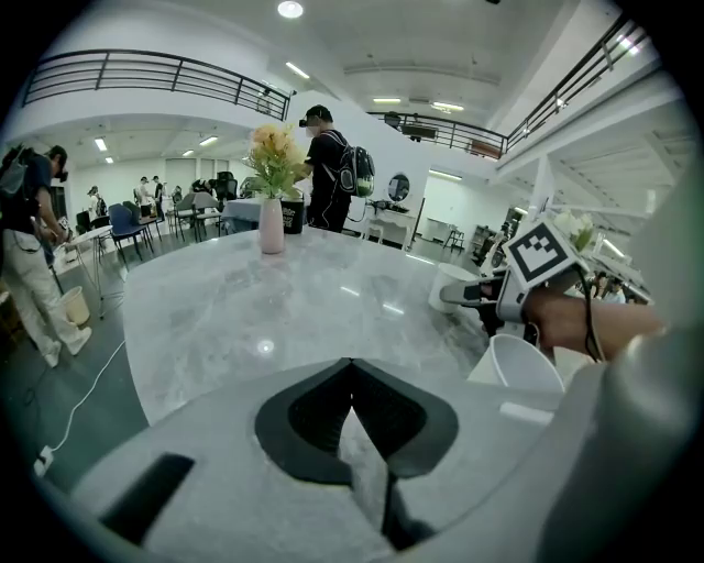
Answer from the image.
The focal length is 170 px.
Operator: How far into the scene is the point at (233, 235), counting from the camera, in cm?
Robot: Roughly 44.7 cm from the viewpoint.
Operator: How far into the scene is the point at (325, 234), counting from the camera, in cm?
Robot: Roughly 60.1 cm from the viewpoint.
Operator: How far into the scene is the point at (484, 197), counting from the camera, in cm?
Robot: Roughly 338.6 cm from the viewpoint.
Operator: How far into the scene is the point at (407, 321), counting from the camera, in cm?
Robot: Roughly 24.2 cm from the viewpoint.
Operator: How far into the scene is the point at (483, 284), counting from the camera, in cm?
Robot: Roughly 19.9 cm from the viewpoint.
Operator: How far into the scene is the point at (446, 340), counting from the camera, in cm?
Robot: Roughly 21.5 cm from the viewpoint.
